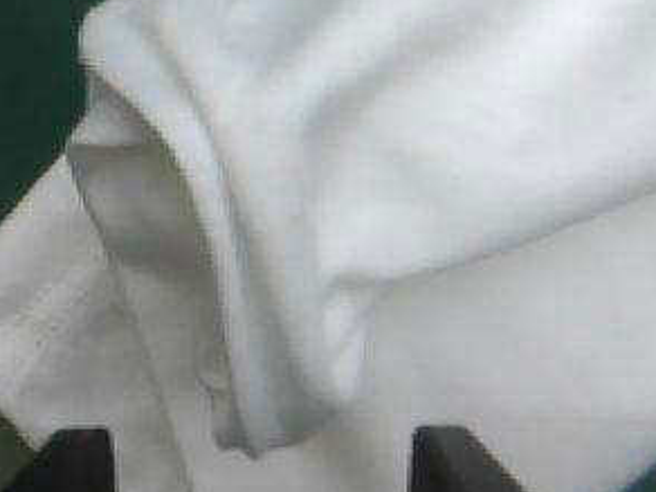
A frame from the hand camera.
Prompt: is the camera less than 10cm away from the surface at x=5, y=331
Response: no

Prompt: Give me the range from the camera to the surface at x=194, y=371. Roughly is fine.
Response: about 21cm

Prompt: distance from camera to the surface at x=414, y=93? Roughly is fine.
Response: about 18cm

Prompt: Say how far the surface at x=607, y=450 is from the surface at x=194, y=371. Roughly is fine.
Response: about 8cm

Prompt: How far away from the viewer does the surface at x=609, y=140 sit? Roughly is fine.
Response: about 19cm

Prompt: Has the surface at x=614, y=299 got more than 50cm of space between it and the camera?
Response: no

